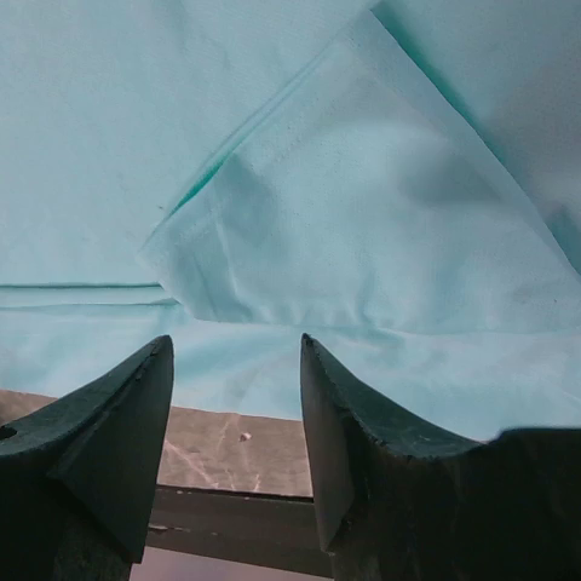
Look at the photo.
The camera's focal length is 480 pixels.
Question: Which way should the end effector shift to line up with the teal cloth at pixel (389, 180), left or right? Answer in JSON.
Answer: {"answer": "right"}

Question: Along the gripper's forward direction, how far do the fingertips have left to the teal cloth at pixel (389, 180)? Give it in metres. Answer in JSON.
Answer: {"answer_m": 0.074}

